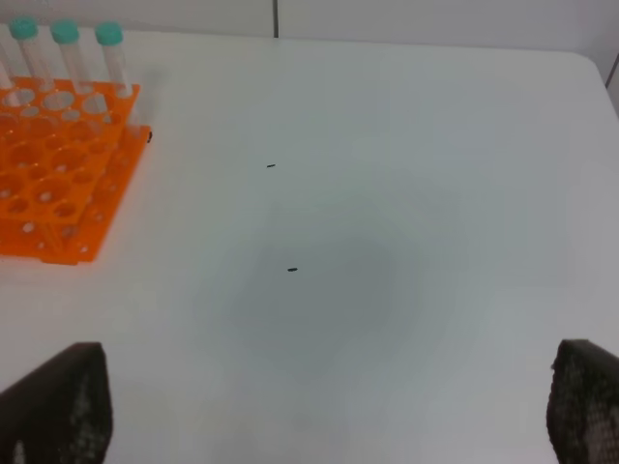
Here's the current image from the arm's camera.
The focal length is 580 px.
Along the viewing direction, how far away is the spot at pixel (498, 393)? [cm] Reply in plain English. From the viewpoint of this photo, the spot at pixel (498, 393) is 39.3cm away.
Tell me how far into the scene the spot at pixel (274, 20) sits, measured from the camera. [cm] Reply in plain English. The depth of the spot at pixel (274, 20) is 67.1cm.
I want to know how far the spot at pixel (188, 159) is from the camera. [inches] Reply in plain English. The spot at pixel (188, 159) is at a depth of 21.6in.
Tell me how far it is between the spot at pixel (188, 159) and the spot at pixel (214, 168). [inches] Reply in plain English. distance from the spot at pixel (188, 159) to the spot at pixel (214, 168) is roughly 1.1in
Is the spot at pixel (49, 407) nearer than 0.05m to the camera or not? no
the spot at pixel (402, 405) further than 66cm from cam no
